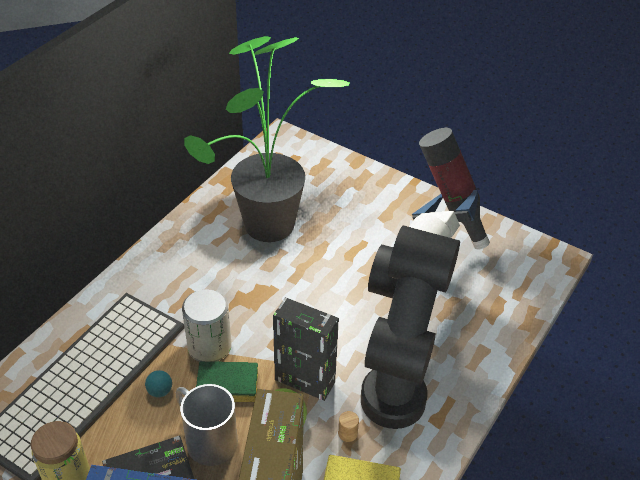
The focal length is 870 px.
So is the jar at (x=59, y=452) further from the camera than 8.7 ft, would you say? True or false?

False.

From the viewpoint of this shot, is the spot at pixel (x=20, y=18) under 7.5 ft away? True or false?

False.

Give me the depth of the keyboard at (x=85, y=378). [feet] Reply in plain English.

Looks like 4.6 ft.

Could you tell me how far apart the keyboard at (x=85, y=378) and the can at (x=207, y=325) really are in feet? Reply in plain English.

Straight line: 0.7 ft.

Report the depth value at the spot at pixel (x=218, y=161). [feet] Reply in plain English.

About 6.5 ft from the camera.

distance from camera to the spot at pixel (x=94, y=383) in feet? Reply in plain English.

Roughly 4.6 ft.

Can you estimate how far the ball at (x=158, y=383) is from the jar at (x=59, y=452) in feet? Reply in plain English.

0.8 ft

